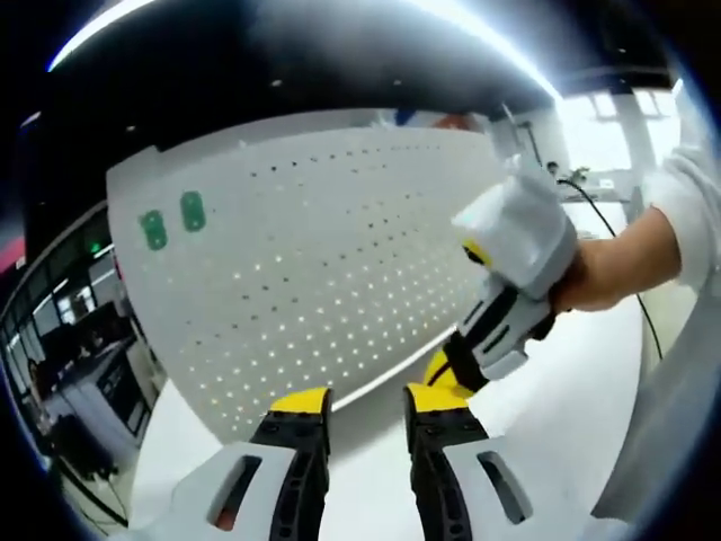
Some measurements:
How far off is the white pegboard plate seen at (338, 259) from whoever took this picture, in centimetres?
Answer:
29.9cm
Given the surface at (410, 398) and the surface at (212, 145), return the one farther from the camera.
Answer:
The surface at (212, 145)
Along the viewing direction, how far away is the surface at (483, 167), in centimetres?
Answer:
44.8cm
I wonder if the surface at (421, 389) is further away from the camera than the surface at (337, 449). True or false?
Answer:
False
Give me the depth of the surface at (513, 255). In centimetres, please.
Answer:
11.9cm
